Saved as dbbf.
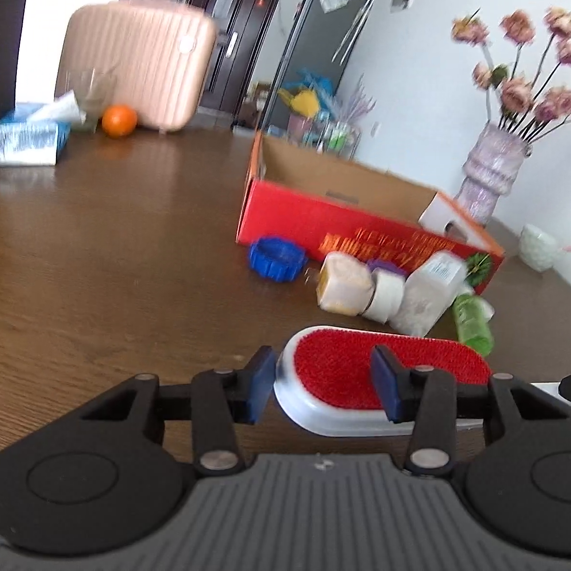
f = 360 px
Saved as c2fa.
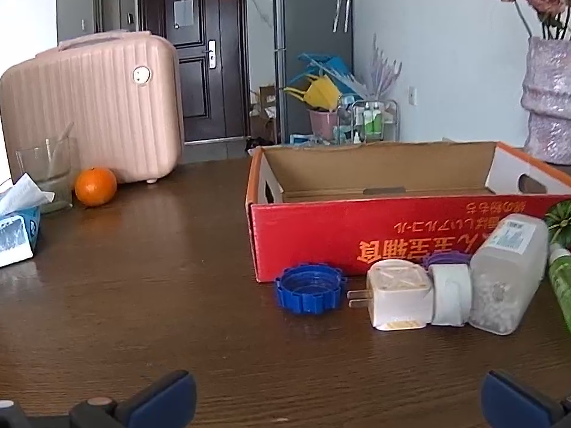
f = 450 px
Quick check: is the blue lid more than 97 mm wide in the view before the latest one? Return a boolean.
false
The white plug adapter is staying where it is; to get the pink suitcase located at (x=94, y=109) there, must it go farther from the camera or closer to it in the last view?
closer
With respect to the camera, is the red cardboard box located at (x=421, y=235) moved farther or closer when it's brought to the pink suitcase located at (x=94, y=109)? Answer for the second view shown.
farther
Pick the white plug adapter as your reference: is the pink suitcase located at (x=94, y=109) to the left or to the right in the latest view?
left
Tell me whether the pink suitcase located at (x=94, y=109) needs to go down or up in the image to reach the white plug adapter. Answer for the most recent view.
down
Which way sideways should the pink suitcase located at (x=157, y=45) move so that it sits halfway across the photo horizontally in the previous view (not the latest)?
right
